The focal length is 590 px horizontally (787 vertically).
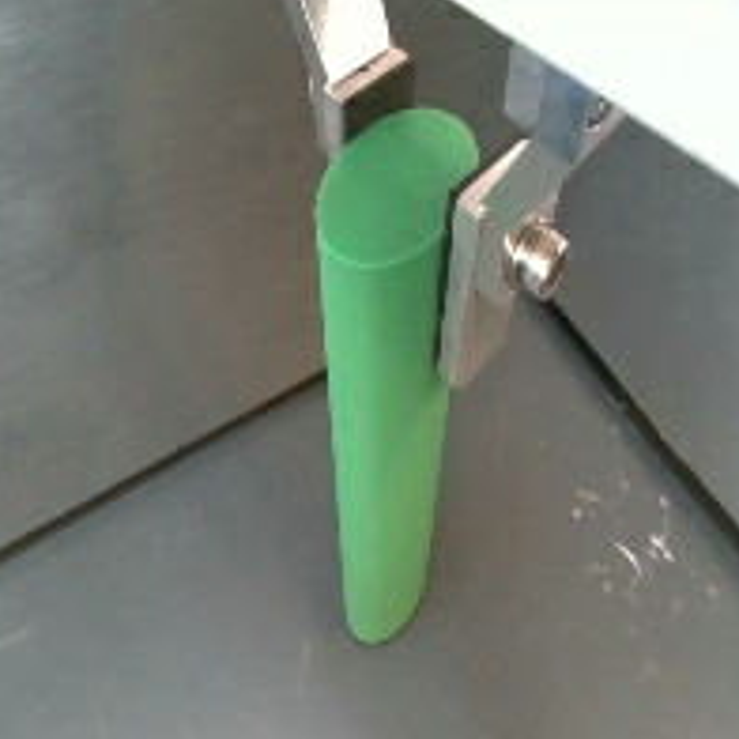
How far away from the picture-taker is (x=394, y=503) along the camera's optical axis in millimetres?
176

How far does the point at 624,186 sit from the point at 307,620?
220 millimetres

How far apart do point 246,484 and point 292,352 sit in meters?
0.053

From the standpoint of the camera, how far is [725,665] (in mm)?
227

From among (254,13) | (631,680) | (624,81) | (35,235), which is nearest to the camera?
(624,81)

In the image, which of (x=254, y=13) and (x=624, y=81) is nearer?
(x=624, y=81)

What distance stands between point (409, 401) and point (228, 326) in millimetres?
150

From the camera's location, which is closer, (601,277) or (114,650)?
(114,650)

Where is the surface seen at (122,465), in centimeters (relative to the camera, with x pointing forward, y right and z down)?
(26.2, -11.0, 3.2)

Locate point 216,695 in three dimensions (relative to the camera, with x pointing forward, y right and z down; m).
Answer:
(0.222, -0.059, 0.094)

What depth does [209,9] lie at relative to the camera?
0.861 feet

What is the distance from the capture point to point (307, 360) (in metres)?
0.291

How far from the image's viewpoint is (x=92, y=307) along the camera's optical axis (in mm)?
253

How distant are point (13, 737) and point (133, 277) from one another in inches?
5.65

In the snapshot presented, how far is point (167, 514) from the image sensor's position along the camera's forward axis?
0.261m

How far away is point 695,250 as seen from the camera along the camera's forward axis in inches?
10.69

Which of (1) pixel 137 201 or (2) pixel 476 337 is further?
(1) pixel 137 201

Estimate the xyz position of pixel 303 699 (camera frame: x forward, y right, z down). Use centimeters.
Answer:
(22.2, -2.5, 9.5)

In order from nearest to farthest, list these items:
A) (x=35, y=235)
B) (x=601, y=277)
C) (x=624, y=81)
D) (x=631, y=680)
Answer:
(x=624, y=81)
(x=631, y=680)
(x=35, y=235)
(x=601, y=277)

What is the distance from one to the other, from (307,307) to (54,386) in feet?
0.372

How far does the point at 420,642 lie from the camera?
0.232 metres

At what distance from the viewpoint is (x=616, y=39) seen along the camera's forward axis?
71 millimetres

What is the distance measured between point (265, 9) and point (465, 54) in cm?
10.3
